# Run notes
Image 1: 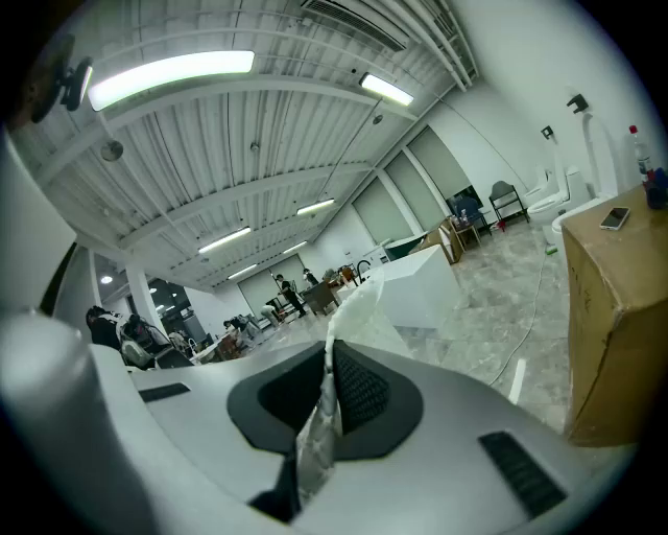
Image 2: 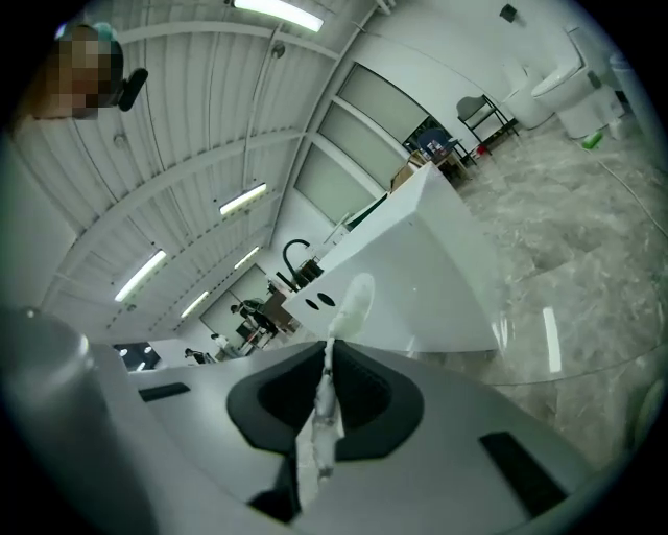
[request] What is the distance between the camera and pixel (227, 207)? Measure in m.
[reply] Approx. 2.63m
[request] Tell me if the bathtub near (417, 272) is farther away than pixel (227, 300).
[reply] No
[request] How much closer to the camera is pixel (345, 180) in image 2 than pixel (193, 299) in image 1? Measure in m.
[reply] 1.41m
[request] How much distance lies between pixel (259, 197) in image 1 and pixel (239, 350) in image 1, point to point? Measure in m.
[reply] Approx. 4.65m
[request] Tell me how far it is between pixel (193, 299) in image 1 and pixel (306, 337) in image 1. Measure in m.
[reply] Approx. 5.23m
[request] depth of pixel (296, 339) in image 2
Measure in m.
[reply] Approx. 2.36m
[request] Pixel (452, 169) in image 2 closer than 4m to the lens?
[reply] Yes
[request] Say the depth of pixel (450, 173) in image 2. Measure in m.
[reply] Approx. 1.99m
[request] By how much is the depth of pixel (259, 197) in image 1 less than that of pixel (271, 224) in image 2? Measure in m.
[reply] 2.71m
